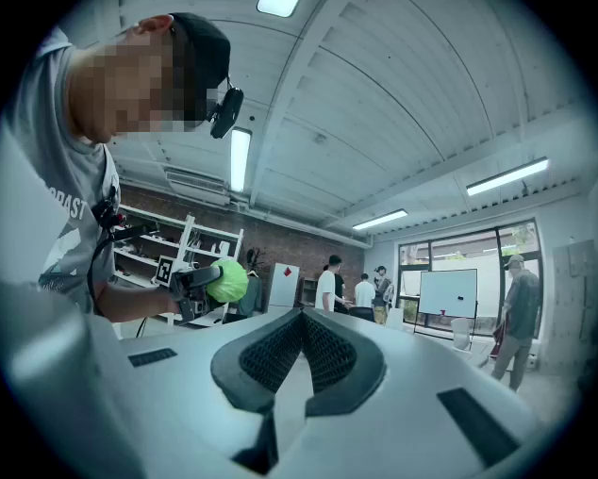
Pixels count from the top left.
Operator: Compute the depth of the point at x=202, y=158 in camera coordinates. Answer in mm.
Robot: 1987
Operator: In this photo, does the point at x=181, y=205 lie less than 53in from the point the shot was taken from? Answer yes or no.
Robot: no
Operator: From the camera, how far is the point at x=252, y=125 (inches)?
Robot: 55.0
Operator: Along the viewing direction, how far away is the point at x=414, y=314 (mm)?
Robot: 2876
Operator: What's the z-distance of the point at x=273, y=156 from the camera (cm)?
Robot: 189.4
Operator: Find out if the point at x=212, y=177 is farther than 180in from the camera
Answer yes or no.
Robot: no
